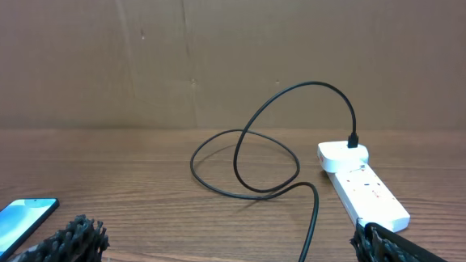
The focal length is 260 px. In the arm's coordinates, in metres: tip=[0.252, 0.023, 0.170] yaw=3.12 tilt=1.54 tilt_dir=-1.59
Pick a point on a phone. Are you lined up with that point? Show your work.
Phone: pixel (14, 224)
Where the gripper would land if lowered straight down: below the image
Error right in the image ≈ -0.313 m
Error up in the image ≈ 0.198 m
Image right, in the arm's axes = (cos(yaw), sin(yaw)) = (cos(3.12), sin(3.12)) = (-1.000, 0.022)
Image up, in the arm's axes = (-sin(yaw), cos(yaw)) = (-0.022, -1.000)
Move = error right × image right + error up × image up = -0.313 × (-1.000, 0.022) + 0.198 × (-0.022, -1.000) = (0.309, -0.205) m
Target = tip + move = (0.252, 0.023) + (0.309, -0.205) = (0.561, -0.182) m
Length of the move = √(0.309² + (-0.205)²) = 0.371 m
Lined up (within 0.02 m)? 0.371 ≥ 0.02, so no
